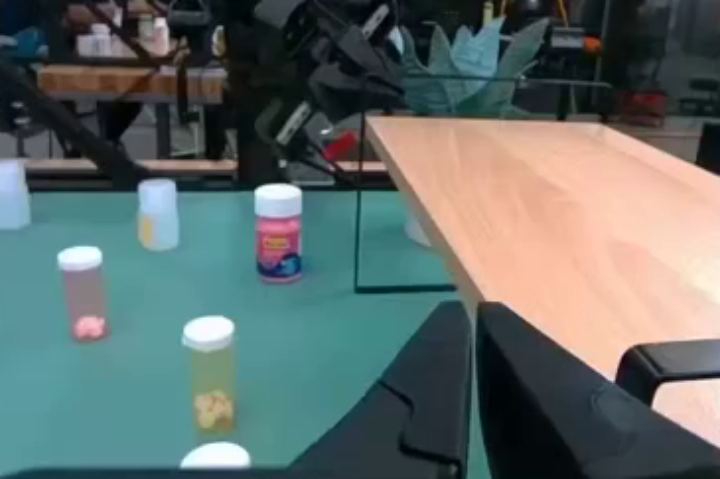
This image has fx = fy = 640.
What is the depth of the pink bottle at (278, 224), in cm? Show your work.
Physical span ≈ 8.3 cm
Endpoints: (278, 184), (278, 282)
Span in the image = 282 − 184 = 98 px
Depth = focal length × physical span / span in the image = 640 × 8.3 / 98 = 54.2 cm
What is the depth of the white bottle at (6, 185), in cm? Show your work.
Physical span ≈ 6.7 cm
Endpoints: (4, 159), (11, 230)
Span in the image = √((11 − 4)² + (230 − 159)²) = 71 px
Depth = focal length × physical span / span in the image = 640 × 6.7 / 71 = 60.4 cm
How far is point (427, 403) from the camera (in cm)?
7.0
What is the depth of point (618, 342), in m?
0.190
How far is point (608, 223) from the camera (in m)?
0.290
